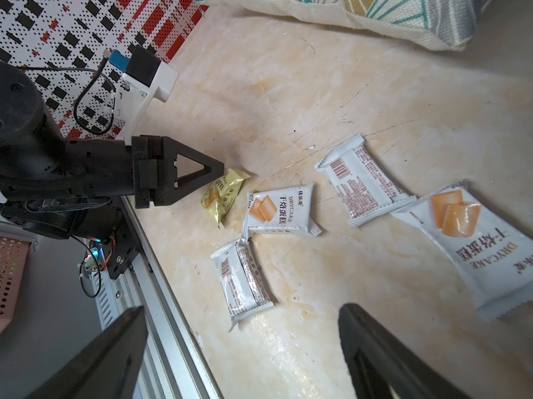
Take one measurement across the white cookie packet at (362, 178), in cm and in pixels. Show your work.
True span: about 8.2 cm
Edge pixels: (342, 143), (384, 214)
Span in pixels = sqrt((384 - 342)^2 + (214 - 143)^2) = 82 px
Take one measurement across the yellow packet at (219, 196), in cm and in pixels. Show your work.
True span: about 6.8 cm
Edge pixels: (209, 213), (237, 169)
Span in pixels = sqrt((237 - 209)^2 + (213 - 169)^2) = 52 px
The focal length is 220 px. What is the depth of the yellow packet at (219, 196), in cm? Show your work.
Depth = focal length * true span / span in pixels = 220 * 6.8 / 52 = 28.8 cm
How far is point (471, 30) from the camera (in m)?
0.143
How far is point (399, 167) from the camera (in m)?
0.209
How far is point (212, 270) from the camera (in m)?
0.279
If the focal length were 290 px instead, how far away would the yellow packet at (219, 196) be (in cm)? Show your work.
Depth = focal length * true span / span in pixels = 290 * 6.8 / 52 = 37.9 cm
